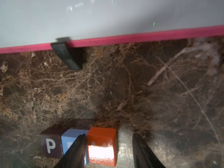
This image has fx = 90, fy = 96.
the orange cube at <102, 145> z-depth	0.092 m
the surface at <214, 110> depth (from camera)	0.085 m
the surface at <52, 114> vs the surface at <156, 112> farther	the surface at <52, 114>
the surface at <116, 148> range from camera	0.098 m
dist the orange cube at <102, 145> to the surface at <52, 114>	0.077 m
